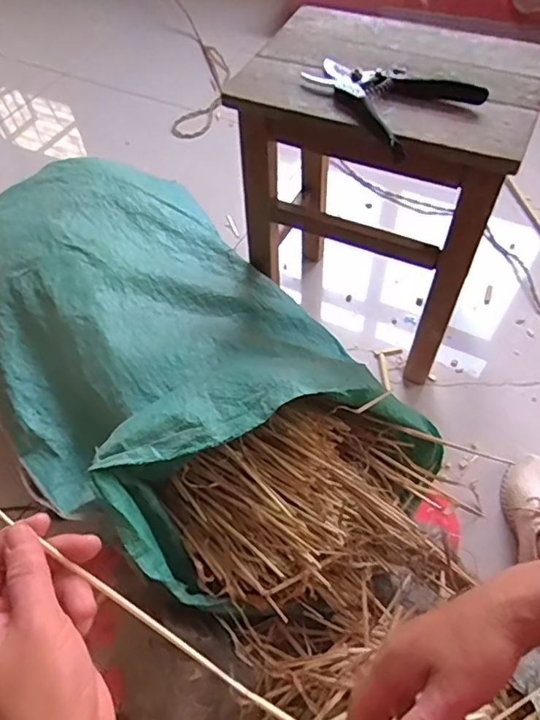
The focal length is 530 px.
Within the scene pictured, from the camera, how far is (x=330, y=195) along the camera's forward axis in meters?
1.289

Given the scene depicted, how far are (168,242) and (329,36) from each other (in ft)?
1.210

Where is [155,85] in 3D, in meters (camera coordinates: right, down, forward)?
(-0.407, -0.980, 1.907)

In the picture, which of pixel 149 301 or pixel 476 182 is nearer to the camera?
pixel 476 182

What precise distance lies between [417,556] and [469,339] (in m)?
0.489

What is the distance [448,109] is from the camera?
0.608 m

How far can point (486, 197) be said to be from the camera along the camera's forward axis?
0.611 metres

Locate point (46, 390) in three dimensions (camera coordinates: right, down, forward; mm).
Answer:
(-316, 43, 755)

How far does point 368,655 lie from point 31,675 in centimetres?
42.6

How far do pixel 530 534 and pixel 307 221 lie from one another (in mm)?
526

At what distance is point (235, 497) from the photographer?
61.7 cm

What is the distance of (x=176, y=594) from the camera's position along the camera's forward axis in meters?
0.567

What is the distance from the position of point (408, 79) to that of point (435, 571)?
580 millimetres

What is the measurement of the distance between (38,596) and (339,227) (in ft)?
1.985

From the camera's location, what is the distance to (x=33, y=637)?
0.258 metres

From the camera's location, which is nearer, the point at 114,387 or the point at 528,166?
the point at 114,387

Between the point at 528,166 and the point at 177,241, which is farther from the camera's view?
the point at 528,166

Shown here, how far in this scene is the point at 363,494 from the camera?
63.0 cm

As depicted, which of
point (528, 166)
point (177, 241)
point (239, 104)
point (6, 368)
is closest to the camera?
point (239, 104)

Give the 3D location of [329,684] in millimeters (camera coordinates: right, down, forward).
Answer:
(64, 350, 577)

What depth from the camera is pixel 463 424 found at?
2.865 feet

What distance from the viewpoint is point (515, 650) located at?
0.305m

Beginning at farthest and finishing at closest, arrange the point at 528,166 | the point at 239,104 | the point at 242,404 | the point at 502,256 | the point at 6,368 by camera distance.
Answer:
1. the point at 528,166
2. the point at 502,256
3. the point at 6,368
4. the point at 239,104
5. the point at 242,404
